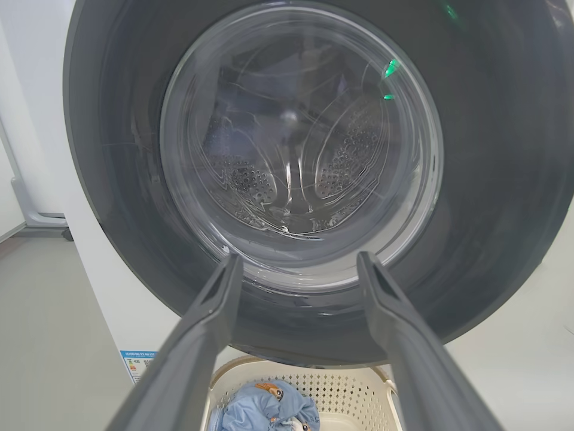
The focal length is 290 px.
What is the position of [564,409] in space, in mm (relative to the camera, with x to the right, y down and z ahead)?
(550, 383, 519)

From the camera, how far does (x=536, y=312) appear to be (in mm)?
759

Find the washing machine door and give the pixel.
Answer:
(509, 150)

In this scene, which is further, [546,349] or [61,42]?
[546,349]

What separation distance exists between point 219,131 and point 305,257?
202 millimetres

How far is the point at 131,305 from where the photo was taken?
456 mm

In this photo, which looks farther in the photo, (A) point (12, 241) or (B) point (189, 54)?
(A) point (12, 241)

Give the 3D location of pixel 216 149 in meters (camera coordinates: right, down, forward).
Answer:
(-0.091, -0.084, 0.386)

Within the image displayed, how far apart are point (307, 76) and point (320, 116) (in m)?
0.048

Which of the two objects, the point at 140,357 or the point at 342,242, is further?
the point at 140,357

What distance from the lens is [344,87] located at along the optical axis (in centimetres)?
34.6

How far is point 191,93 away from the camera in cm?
34.2

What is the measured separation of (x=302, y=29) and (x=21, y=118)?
1.084 m

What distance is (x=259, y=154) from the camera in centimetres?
39.3

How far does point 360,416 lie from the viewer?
0.491 metres

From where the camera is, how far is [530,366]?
0.610 metres

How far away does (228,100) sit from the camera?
1.175 feet

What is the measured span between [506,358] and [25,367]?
42.23 inches
